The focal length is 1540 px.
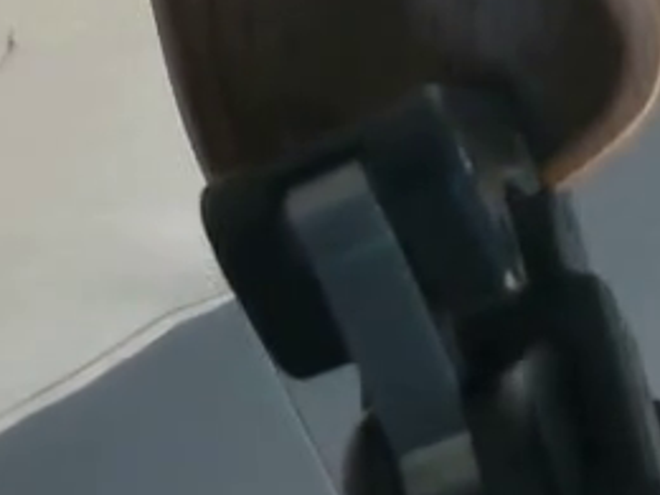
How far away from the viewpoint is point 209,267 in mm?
552

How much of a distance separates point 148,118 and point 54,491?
32.82 inches

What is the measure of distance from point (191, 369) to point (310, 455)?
0.370ft

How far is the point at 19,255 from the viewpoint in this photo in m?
0.438

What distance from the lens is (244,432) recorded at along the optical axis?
114.2 centimetres

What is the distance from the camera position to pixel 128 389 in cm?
116.7

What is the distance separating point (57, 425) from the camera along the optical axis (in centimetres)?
118.2

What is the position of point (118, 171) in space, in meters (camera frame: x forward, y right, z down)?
(0.418, -0.057, -0.020)

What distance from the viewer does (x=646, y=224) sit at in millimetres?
1078

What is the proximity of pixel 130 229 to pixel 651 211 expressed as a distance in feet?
2.202

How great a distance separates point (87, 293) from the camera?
504 millimetres

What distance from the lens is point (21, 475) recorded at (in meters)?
1.189

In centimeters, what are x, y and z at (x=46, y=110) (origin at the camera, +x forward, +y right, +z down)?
(35.9, -6.5, -3.2)

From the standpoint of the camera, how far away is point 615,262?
42.63 inches

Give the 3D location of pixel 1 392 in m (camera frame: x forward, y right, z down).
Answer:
(0.559, -0.120, 0.053)
